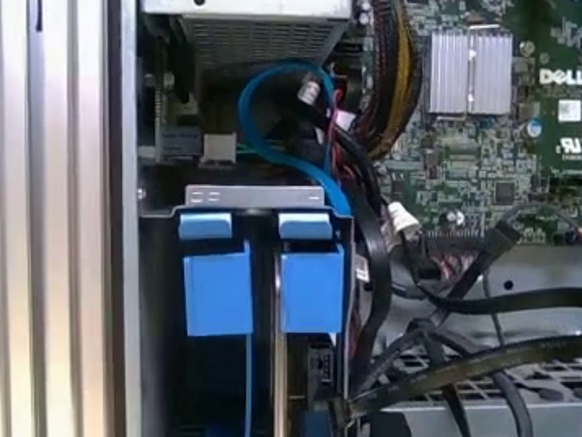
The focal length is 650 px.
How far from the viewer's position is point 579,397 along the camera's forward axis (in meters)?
0.287

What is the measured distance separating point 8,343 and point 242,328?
0.208m

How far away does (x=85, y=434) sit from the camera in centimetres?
36.3

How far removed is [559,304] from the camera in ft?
1.201

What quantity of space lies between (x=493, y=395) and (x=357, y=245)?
0.338ft

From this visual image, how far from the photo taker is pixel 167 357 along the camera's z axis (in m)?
0.282

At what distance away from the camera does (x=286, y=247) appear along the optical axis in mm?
207

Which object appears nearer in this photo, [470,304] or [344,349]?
[344,349]

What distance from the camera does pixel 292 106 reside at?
279 mm

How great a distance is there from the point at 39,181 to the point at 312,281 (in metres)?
0.209

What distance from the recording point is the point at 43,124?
1.155 feet

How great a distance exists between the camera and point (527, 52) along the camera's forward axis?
34.4 centimetres

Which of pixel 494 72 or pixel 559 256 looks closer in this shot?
pixel 494 72

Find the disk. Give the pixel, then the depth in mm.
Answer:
(313, 289), 208 mm

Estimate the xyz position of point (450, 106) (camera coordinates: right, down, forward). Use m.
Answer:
(0.084, -0.058, 0.338)

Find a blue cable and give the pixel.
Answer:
(246, 106)

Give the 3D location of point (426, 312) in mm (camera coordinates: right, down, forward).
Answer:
(75, 52, 354)

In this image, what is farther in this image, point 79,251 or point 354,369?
point 79,251

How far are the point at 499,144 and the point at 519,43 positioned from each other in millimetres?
55
